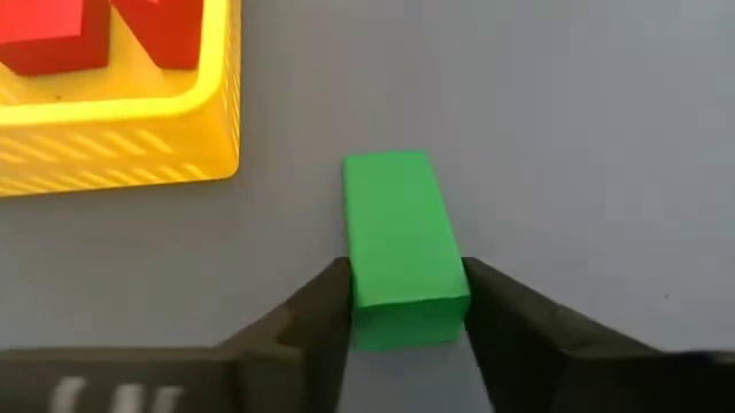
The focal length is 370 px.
the green block located at column 411, row 290 width, estimated (meters)	0.029
longest side of the green block located at column 411, row 290 (meters)	0.061
Distance (the green block located at column 411, row 290, the red block located at column 54, row 30) (meters)	0.148
camera range to the green block located at column 411, row 290 (meters)	0.093
